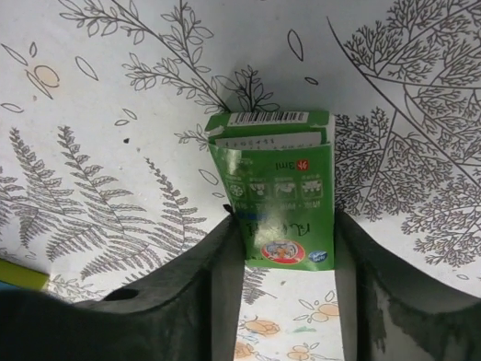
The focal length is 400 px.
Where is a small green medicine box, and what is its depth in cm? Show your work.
Pixel: (269, 146)
Edge pixels: (226, 191), (333, 191)
Apparent span = 333 - 226 = 107 px
Real span ≈ 3.2 cm
Distance from the camera = focal length · real span / apparent span = 400 · 3.2 / 107 = 12.0 cm
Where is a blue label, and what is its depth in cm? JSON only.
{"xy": [318, 255], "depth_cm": 13.8}
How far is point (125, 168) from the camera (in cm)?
14.3
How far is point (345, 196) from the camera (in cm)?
14.2
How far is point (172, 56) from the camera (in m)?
0.111
